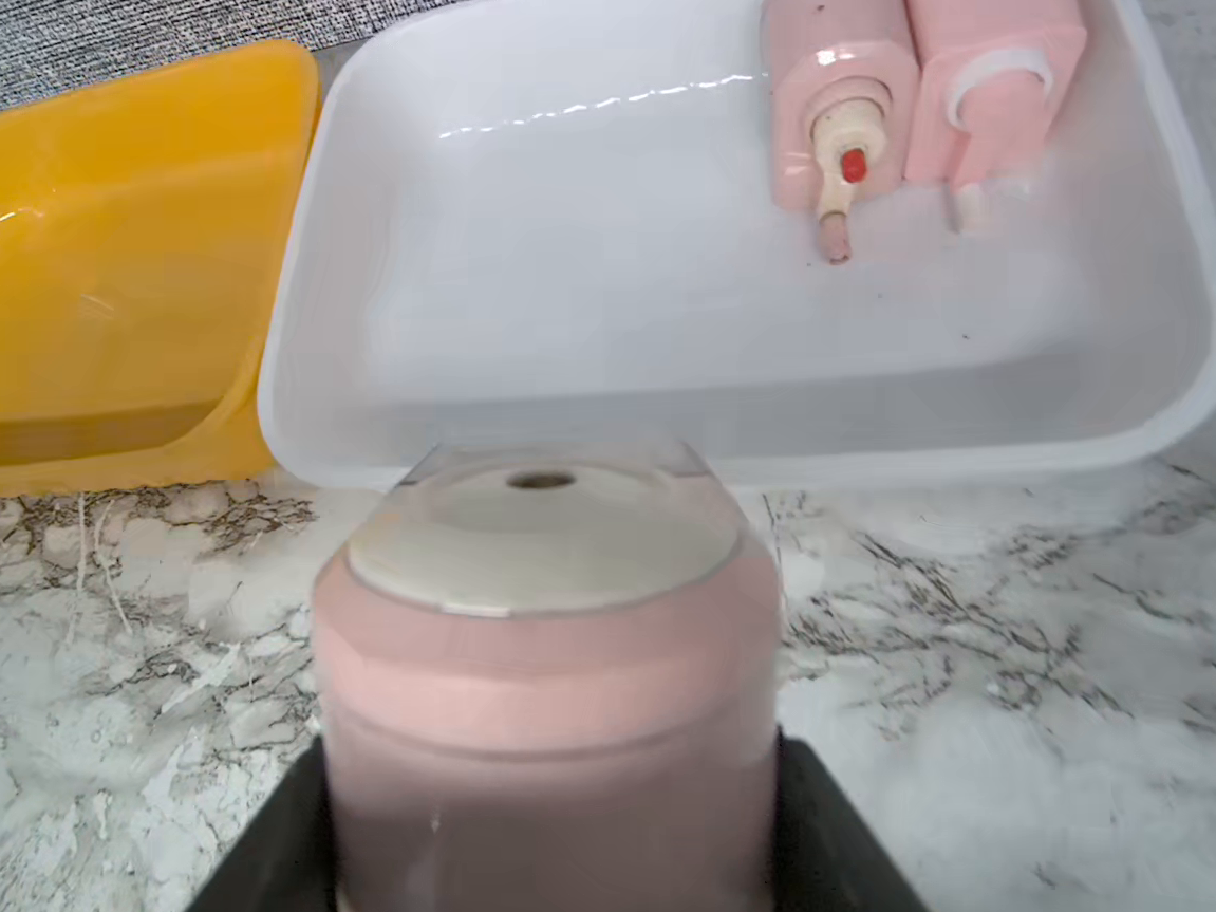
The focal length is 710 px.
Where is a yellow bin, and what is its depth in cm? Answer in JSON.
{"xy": [37, 335], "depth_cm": 49.2}
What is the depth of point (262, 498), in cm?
38.4
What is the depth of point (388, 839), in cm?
7.1
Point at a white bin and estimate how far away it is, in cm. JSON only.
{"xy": [552, 273], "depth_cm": 37.8}
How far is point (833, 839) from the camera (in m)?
0.07
